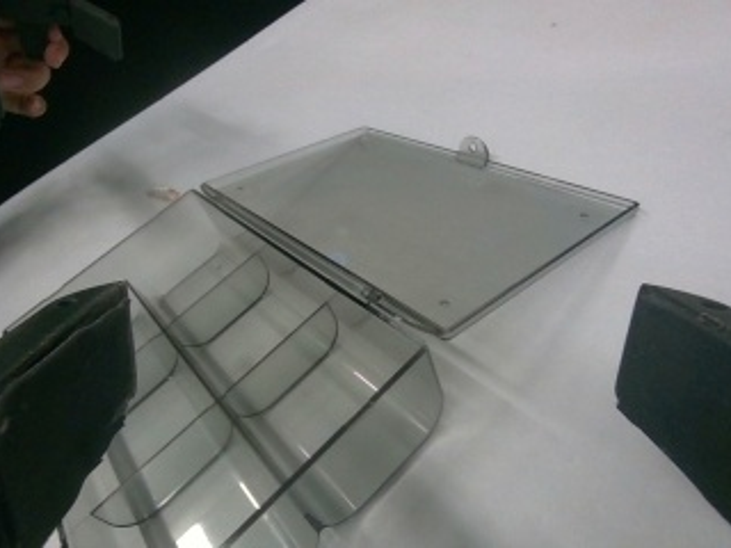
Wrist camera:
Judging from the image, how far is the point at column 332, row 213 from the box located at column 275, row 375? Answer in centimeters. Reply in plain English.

As the crow flies, the point at column 332, row 213 to the box located at column 275, row 375 is 11.0 centimeters.

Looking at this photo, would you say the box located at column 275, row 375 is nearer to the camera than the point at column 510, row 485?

no

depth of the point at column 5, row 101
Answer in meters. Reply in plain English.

The camera sees the point at column 5, row 101 at a depth of 0.332 meters.

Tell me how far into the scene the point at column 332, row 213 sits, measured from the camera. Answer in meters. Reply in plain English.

From the viewpoint of this photo, the point at column 332, row 213 is 0.293 meters away.

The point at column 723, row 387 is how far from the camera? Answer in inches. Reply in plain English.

The point at column 723, row 387 is at a depth of 2.9 inches.

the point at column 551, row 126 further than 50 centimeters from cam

no

